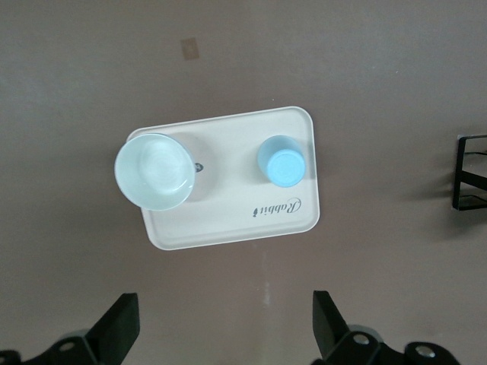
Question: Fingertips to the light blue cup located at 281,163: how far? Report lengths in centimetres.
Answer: 27.2 cm in a straight line.

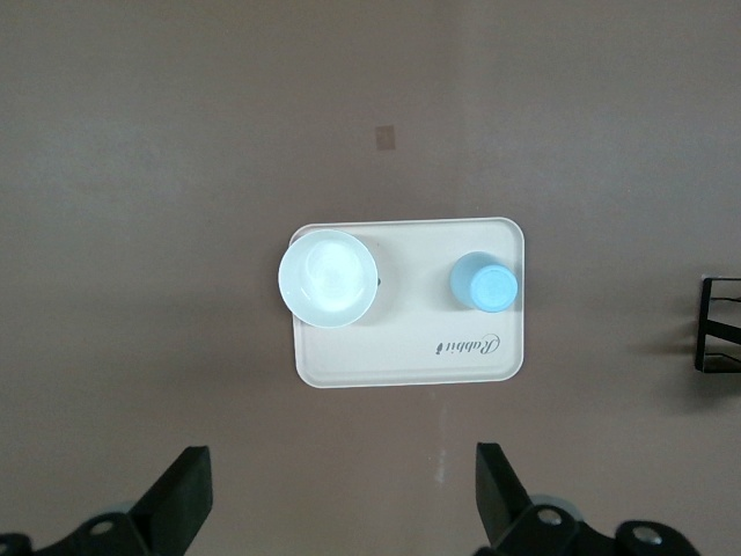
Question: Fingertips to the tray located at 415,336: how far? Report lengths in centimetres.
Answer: 44.5 cm in a straight line.

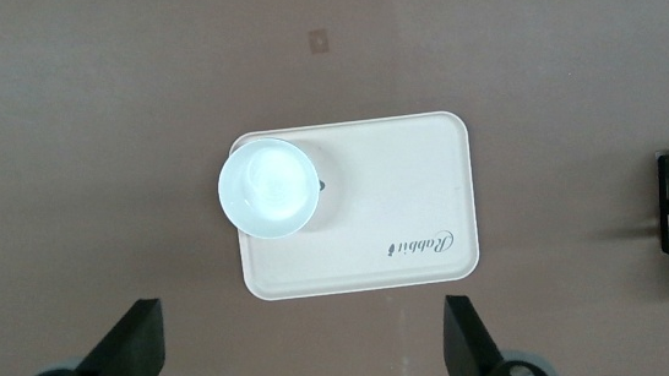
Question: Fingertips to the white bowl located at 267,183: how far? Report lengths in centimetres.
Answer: 43.7 cm in a straight line.

